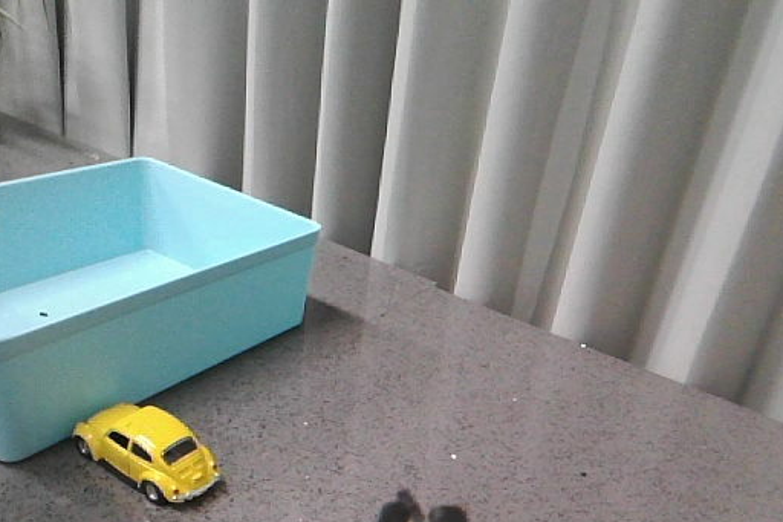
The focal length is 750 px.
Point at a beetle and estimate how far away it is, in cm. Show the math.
Location: (146, 449)
Endpoints: (130, 479), (174, 417)
Size in the image = sqrt((174 - 130)^2 + (479 - 417)^2) = 76 px
True size ≈ 4.8 cm
Depth = focal length * true size / size in the image = 750 * 4.8 / 76 = 47.4 cm
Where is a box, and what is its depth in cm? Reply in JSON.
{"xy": [121, 329], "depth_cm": 52.5}
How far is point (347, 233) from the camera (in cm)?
90.6
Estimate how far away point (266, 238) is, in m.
0.694
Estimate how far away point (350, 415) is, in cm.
61.0
